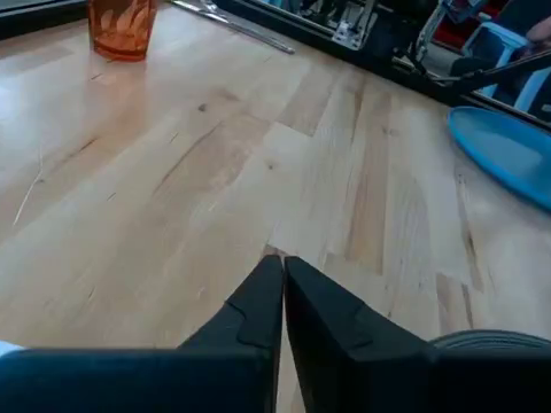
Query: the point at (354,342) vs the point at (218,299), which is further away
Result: The point at (218,299).
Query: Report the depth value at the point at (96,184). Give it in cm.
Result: 25.5 centimeters.
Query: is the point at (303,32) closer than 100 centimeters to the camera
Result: Yes.
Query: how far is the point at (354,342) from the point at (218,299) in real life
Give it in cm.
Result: 16.9 centimeters.
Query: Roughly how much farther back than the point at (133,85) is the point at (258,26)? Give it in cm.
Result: 29.5 centimeters.
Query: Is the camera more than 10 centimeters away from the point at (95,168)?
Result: Yes.
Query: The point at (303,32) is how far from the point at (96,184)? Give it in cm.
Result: 53.6 centimeters.
